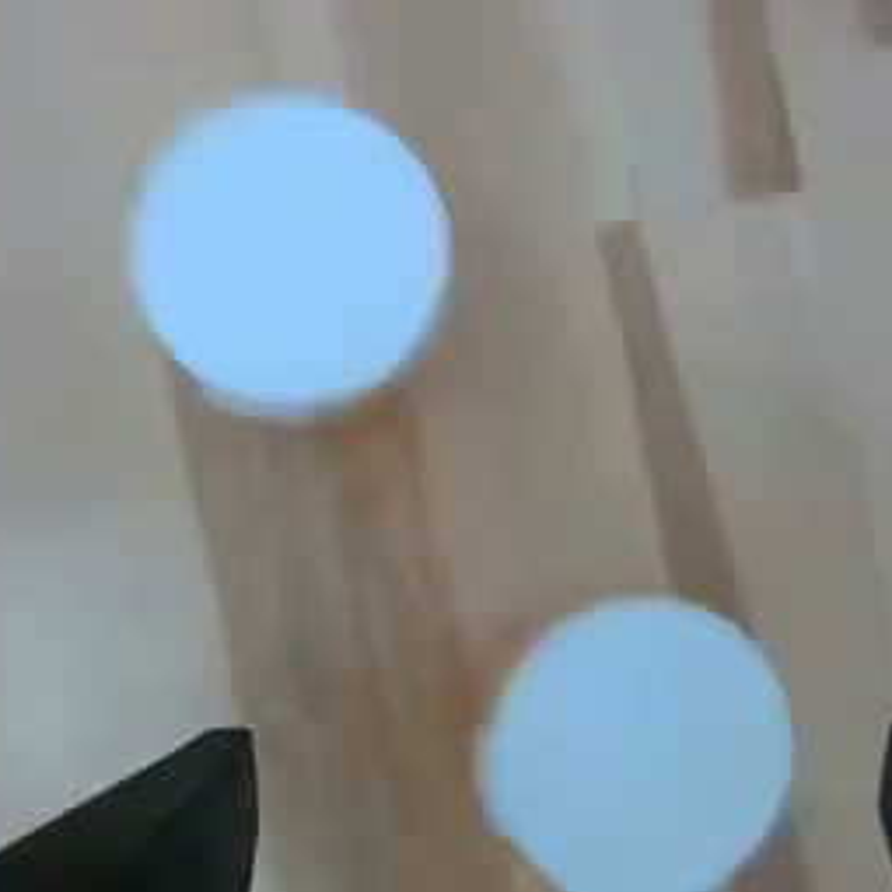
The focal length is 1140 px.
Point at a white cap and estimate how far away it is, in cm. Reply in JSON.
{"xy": [288, 225], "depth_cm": 16.1}
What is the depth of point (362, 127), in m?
0.16
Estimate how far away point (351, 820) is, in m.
0.23
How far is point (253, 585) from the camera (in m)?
0.23
